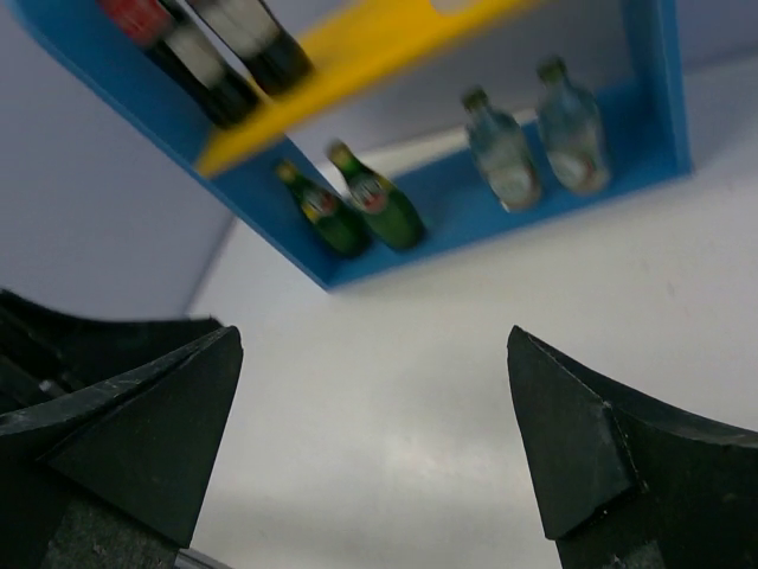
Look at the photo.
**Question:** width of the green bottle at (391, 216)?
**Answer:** 55 mm

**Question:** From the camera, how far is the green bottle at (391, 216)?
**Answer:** 613 mm

